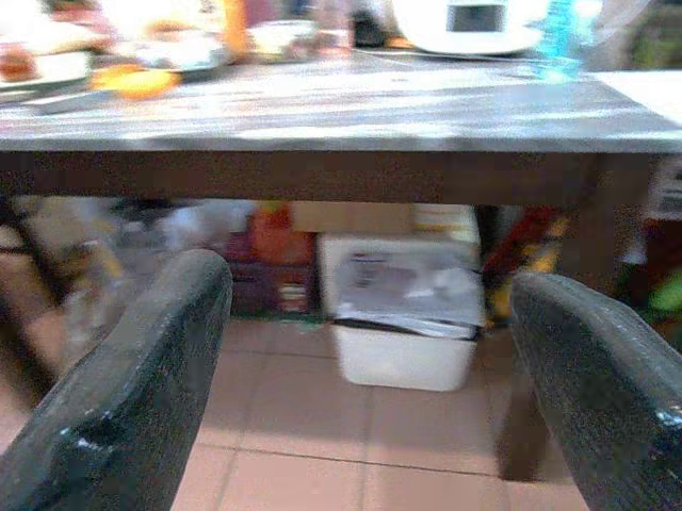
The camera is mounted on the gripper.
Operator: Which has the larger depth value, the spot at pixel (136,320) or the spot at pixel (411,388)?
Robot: the spot at pixel (411,388)
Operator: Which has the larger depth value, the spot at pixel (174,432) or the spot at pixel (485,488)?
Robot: the spot at pixel (485,488)
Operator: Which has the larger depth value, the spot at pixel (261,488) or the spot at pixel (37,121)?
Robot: the spot at pixel (261,488)
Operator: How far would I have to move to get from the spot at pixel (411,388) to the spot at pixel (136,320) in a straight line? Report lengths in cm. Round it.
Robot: 102 cm
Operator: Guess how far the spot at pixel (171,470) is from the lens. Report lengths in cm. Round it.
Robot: 7 cm
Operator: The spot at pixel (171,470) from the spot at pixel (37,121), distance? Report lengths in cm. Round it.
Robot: 65 cm
